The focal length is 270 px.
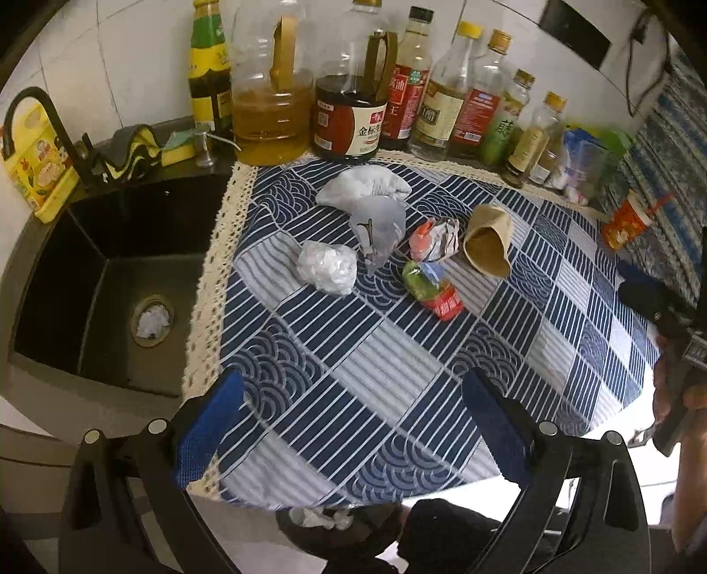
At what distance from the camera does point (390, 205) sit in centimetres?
25.6

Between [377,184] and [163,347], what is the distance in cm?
43.7

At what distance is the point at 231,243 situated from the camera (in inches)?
10.69

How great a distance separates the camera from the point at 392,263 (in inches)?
11.49

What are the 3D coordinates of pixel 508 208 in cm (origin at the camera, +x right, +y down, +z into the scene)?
(24.8, -14.0, 37.6)

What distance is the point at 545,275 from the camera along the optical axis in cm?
32.2

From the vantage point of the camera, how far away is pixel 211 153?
329 mm

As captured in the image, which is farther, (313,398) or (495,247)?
(495,247)

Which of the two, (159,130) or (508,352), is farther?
(159,130)

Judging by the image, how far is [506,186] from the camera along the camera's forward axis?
407 millimetres

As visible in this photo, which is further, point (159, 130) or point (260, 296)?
point (159, 130)

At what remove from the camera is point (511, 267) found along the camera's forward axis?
0.317 m

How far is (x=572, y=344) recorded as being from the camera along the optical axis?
0.905ft

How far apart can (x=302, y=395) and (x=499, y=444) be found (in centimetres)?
17.3

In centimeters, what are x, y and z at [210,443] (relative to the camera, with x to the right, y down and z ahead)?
(-4.9, 5.1, 7.4)

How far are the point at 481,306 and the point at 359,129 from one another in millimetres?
268

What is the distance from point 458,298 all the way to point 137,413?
346mm

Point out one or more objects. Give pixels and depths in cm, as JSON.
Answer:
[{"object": "sink", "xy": [153, 322], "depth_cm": 40.3}]
